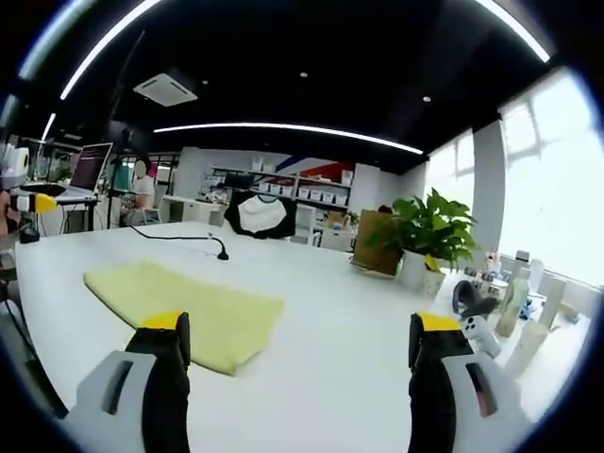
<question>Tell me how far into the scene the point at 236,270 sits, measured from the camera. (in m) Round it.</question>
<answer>It's 0.53m away.</answer>
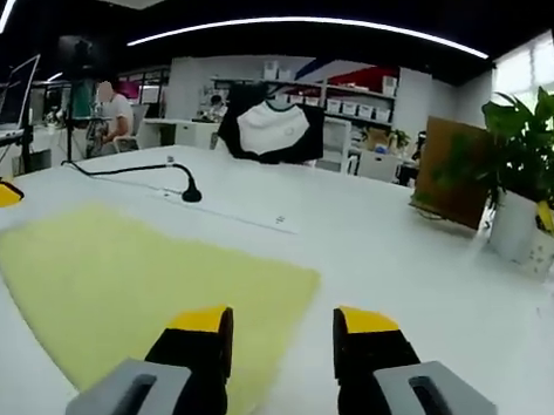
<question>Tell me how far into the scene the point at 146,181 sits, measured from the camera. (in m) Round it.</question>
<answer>It's 0.52m away.</answer>
